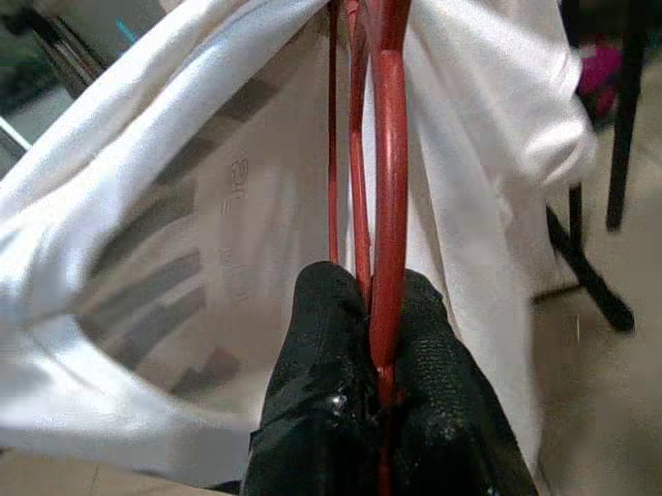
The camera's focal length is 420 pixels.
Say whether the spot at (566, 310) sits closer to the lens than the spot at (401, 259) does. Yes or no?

no

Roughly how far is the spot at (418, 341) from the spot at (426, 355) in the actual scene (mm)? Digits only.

3

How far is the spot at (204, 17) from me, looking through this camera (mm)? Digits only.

119

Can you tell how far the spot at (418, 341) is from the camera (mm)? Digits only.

65

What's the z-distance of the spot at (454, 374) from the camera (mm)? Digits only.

60

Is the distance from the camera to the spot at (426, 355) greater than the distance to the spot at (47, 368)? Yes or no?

no

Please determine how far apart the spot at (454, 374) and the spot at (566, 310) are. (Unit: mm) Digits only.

973

